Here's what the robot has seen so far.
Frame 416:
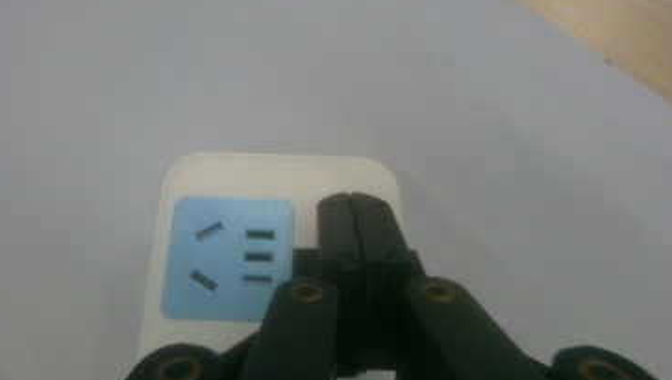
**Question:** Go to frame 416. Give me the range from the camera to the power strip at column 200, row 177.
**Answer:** 0.122 m

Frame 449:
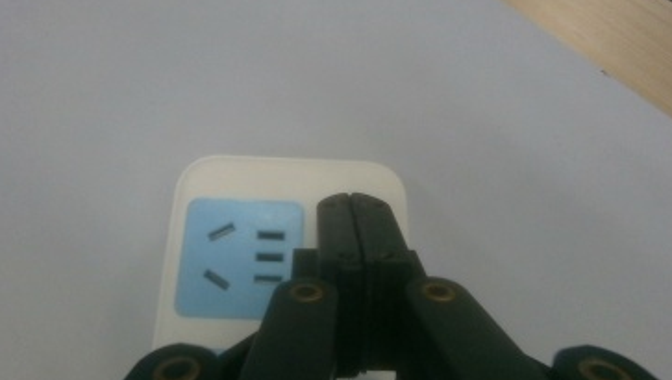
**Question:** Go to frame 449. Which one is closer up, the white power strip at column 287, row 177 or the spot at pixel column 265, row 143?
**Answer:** the white power strip at column 287, row 177

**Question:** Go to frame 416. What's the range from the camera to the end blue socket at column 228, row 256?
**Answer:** 0.113 m

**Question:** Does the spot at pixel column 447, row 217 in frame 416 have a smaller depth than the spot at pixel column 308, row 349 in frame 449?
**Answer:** nope

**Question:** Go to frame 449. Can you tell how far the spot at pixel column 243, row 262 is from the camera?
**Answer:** 0.116 m

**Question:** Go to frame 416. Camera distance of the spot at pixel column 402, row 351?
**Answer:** 0.074 m

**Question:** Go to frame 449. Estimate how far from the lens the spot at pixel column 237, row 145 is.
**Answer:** 0.161 m

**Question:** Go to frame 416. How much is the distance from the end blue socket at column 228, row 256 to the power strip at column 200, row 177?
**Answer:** 0.027 m

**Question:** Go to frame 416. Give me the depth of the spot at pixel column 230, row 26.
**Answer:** 0.176 m

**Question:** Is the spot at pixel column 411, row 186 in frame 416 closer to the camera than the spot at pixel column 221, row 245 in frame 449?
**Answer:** nope

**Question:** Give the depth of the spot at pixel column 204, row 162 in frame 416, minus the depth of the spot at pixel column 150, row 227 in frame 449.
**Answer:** -0.022 m

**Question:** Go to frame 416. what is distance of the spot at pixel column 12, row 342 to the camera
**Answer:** 0.125 m

